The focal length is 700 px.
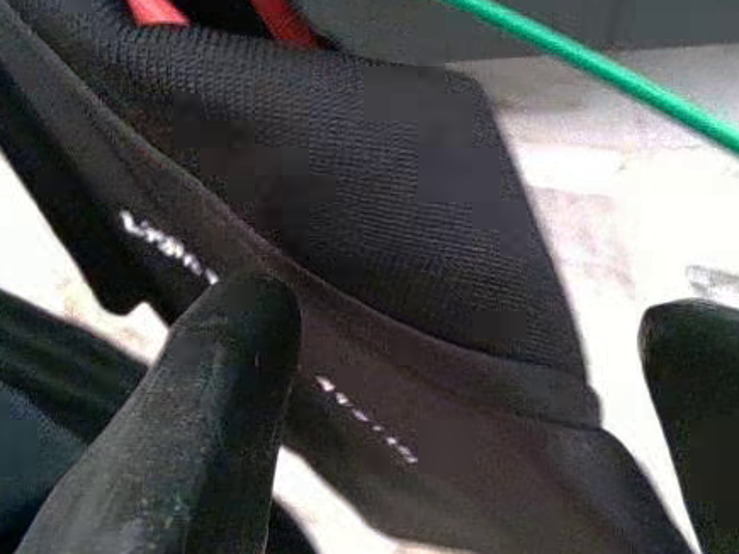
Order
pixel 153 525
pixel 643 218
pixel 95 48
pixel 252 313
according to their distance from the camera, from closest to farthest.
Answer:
pixel 153 525 → pixel 252 313 → pixel 95 48 → pixel 643 218

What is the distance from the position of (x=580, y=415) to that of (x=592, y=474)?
11mm

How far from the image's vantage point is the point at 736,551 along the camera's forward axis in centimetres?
7.1

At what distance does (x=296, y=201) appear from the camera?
0.100 meters

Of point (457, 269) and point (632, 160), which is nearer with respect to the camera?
point (457, 269)

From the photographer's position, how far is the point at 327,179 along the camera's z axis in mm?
96

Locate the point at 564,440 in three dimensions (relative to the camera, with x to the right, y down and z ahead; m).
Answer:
(0.031, 0.027, 0.108)

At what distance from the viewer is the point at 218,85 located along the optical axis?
0.090 metres

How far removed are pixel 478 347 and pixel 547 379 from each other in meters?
0.012

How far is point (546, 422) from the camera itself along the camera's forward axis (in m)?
0.107

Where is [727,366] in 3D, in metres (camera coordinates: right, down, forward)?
(0.041, 0.010, 0.075)

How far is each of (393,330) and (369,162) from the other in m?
0.029

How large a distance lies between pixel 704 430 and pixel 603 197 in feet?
2.913

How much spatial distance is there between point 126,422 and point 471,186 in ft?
0.179

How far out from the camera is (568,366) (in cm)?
10.7

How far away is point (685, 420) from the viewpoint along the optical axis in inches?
3.44

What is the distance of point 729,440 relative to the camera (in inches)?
2.91

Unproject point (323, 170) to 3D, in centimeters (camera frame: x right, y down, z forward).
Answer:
(-0.6, -1.4, 9.6)

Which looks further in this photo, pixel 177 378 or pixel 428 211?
pixel 428 211

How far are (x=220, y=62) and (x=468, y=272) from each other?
0.044m

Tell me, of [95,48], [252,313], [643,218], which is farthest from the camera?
[643,218]

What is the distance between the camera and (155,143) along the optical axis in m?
0.110

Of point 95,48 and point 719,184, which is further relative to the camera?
point 719,184
